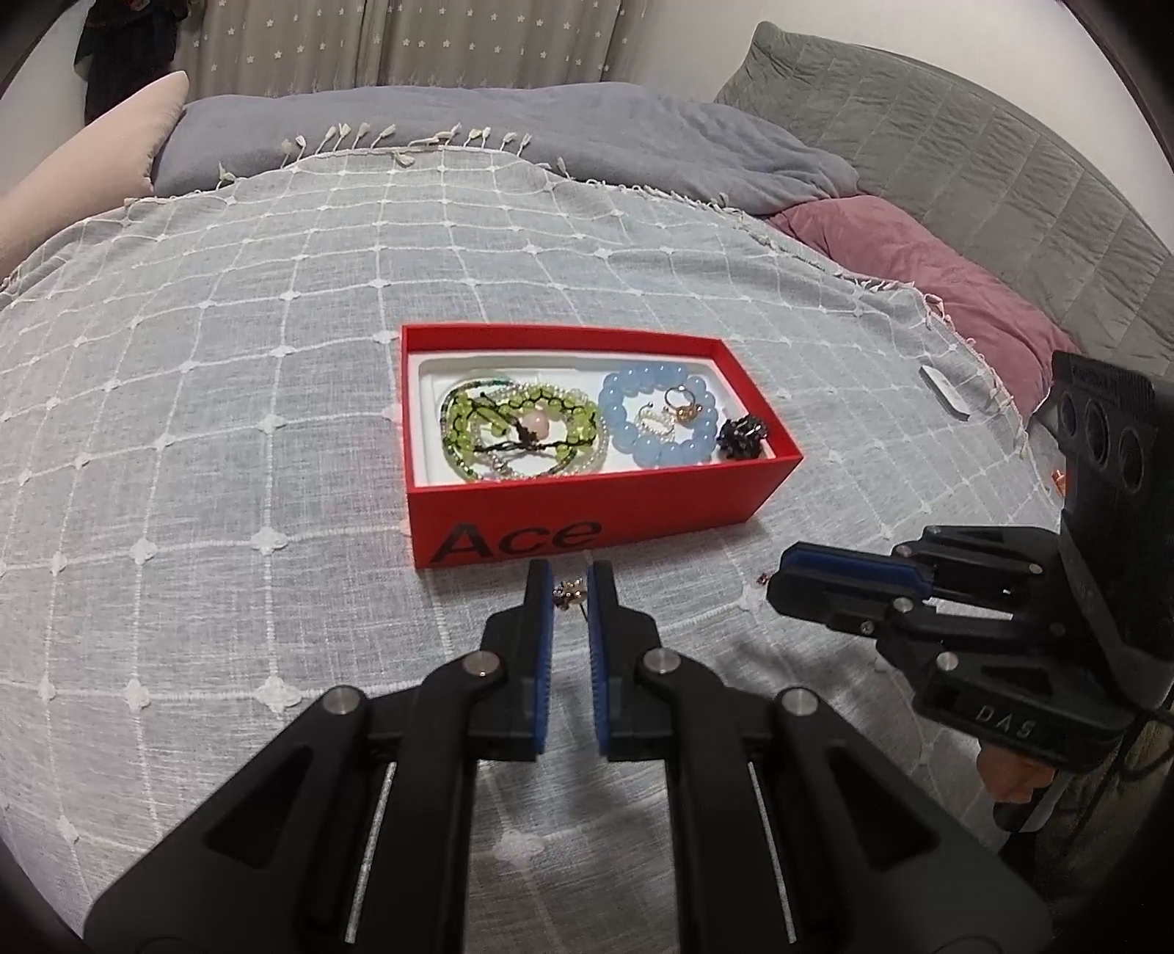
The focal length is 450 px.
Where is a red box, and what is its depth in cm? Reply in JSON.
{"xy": [548, 514], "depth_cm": 17.0}
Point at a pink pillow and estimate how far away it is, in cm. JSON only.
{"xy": [862, 233], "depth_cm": 65.7}
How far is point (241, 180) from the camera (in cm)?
40.9
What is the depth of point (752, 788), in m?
0.047
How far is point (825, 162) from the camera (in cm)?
76.9
